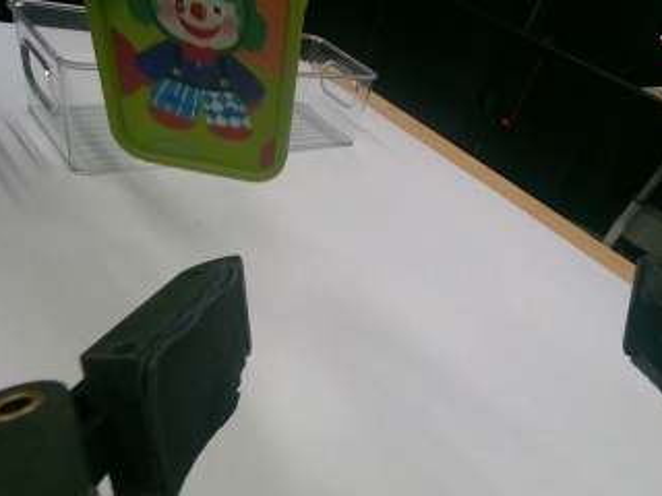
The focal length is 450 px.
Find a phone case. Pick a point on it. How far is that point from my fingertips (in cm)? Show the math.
Where the fingertips would meet: at (431, 273), depth ≈ 11.2 cm
Phone case: at (197, 56), depth ≈ 9.6 cm
Forward = object depth − fingertip depth = 9.6 − 11.2 = -1.6 cm
Right of the fingertips ≈ -5.1 cm
Down from the fingertips ≈ -4.8 cm
Total distance = √(forward² + right² + down²) = √((-1.6)² + (-5.1)² + (-4.8)²) = 7.2 cm
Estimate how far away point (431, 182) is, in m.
0.45
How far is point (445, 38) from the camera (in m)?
1.46
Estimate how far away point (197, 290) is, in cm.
7.3
